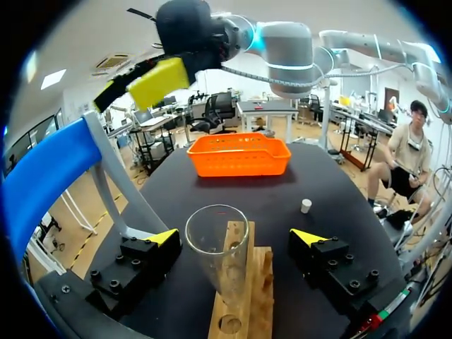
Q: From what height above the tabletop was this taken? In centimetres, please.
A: 24.6
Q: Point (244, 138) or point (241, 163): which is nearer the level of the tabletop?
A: point (241, 163)
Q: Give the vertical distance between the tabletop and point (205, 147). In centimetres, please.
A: 4.9
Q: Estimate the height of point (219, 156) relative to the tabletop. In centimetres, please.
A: 7.5
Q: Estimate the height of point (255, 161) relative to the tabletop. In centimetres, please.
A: 5.3
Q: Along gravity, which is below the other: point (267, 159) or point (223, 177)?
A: point (223, 177)
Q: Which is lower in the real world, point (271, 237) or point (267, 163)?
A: point (271, 237)
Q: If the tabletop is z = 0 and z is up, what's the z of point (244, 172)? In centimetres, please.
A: 1.6
